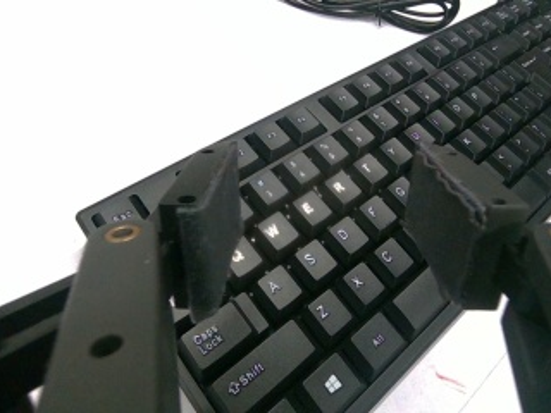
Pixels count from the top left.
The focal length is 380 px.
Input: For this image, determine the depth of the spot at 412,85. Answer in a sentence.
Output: Seen from the camera, the spot at 412,85 lies at a depth of 21.2 centimetres.
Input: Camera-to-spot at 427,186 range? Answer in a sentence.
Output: From the lens, the spot at 427,186 is about 10.0 centimetres away.
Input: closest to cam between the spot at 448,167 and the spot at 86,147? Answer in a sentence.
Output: From the camera's viewpoint, the closer of the spot at 448,167 and the spot at 86,147 is the spot at 448,167.
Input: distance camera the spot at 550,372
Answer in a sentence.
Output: The camera's distance to the spot at 550,372 comes out to 5.9 centimetres.
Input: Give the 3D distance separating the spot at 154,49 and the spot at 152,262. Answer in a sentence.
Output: The spot at 154,49 and the spot at 152,262 are 19.8 centimetres apart.
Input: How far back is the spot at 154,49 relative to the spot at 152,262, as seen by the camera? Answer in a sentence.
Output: How much farther the spot at 154,49 is than the spot at 152,262 from the camera: 15.9 centimetres.
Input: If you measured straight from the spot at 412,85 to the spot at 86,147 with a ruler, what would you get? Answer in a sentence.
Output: The straight-line distance between the spot at 412,85 and the spot at 86,147 is 17.8 centimetres.
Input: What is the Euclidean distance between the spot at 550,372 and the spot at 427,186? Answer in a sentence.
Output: The actual distance between the spot at 550,372 and the spot at 427,186 is close to 5.3 centimetres.
